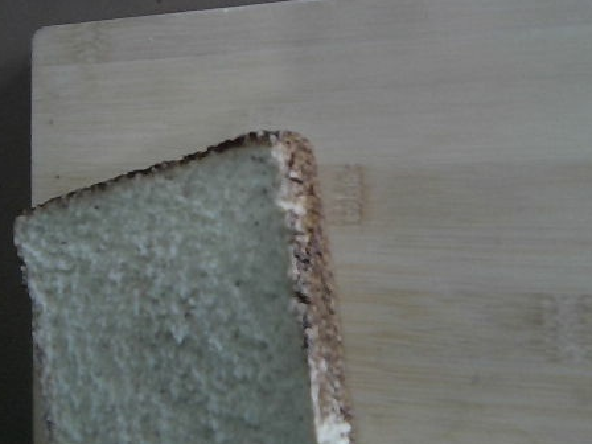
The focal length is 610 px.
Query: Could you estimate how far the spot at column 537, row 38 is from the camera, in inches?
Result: Roughly 7.3 in from the viewpoint.
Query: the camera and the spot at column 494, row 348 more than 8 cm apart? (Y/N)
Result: Y
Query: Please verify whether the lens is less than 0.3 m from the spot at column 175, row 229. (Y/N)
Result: Y
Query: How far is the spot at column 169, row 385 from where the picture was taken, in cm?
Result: Its depth is about 15.2 cm.
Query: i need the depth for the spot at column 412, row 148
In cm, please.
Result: I'd estimate 19.3 cm.
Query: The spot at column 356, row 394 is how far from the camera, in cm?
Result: Somewhere near 19.8 cm.
